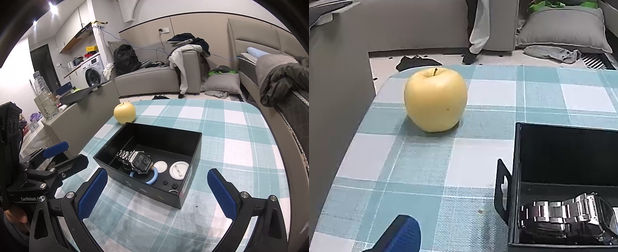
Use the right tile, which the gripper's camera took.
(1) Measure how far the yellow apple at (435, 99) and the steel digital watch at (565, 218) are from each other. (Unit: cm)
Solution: Roughly 18.3 cm.
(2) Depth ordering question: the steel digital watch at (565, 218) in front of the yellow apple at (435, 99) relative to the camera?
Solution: Yes.
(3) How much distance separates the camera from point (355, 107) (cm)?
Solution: 43.6 cm, roughly.
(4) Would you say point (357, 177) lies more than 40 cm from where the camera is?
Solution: No.
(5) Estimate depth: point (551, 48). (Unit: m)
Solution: It's roughly 1.343 m from the lens.
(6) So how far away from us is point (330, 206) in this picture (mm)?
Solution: 266 mm.
